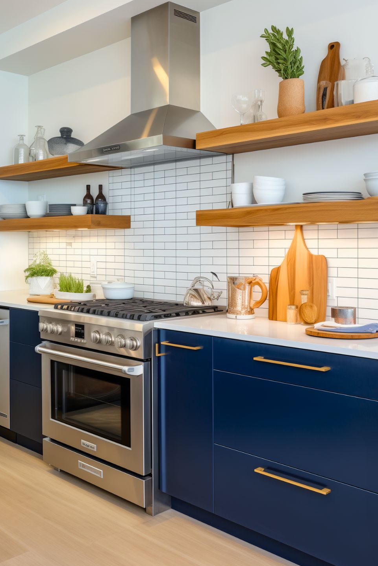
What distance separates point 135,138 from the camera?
10.4 feet

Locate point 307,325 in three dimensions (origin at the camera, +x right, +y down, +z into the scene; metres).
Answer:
(0.58, 0.21, 2.76)

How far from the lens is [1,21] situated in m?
4.08

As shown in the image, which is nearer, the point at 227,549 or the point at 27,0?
the point at 227,549

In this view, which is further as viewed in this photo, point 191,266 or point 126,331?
point 191,266

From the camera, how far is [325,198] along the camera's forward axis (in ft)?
8.24

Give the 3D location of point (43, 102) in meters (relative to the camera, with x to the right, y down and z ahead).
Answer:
(-1.24, -1.55, 4.73)

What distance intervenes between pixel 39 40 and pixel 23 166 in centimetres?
93

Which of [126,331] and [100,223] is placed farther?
[100,223]

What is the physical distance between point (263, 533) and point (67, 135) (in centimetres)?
315

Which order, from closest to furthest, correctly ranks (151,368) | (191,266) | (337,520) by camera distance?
(337,520) → (151,368) → (191,266)

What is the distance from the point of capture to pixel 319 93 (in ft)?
8.70

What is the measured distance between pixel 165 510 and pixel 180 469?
1.00 ft

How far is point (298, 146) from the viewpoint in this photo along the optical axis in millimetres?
2963

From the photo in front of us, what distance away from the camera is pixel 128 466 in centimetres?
289

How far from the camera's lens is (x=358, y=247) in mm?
2707

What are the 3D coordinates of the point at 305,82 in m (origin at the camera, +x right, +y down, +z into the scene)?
(0.60, -1.05, 2.89)

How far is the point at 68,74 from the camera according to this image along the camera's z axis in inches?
175

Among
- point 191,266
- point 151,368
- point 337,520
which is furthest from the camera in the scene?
point 191,266

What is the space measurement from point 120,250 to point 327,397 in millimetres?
2240

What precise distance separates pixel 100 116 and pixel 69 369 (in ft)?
6.40

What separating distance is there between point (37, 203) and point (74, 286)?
89 centimetres

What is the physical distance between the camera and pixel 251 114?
302 centimetres
